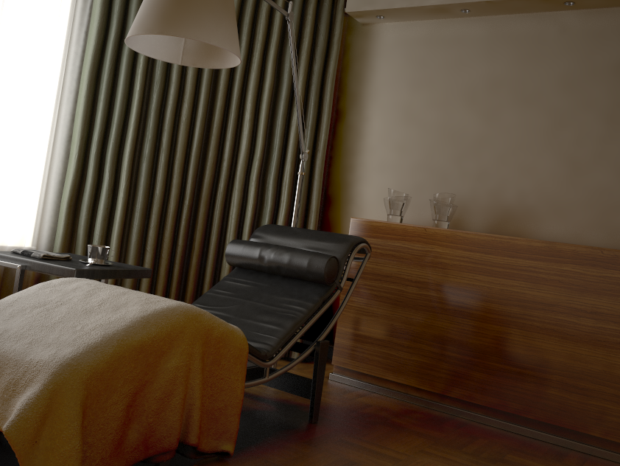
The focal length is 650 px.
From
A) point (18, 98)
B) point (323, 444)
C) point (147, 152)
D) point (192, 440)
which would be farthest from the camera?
point (147, 152)

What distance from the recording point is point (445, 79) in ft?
12.6

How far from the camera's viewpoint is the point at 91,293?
2144 mm

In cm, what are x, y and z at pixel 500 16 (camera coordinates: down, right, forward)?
(-124, 110, 370)

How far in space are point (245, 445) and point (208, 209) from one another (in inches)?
71.4

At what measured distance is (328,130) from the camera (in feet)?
13.1

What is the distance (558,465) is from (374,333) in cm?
109

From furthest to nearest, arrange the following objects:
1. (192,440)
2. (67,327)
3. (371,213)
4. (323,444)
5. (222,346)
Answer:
(371,213), (323,444), (222,346), (192,440), (67,327)

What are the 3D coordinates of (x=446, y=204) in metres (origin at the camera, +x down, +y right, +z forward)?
(-0.15, 0.72, 3.47)

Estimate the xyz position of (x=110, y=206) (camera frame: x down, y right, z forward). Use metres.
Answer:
(-0.15, -1.15, 3.72)

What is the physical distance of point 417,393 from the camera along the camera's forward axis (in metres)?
3.39

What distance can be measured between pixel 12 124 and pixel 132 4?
0.98 m

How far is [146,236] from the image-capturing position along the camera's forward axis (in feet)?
12.5

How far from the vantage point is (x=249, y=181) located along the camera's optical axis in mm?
3970

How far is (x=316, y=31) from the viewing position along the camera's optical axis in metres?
4.02

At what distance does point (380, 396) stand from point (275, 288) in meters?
0.93

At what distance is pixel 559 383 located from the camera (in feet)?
9.90

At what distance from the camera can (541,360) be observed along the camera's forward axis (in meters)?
3.06

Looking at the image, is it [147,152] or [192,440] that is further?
[147,152]

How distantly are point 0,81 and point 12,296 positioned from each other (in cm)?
170

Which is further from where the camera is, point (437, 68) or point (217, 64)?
point (437, 68)

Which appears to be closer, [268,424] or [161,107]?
[268,424]

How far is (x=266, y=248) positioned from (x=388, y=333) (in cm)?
89
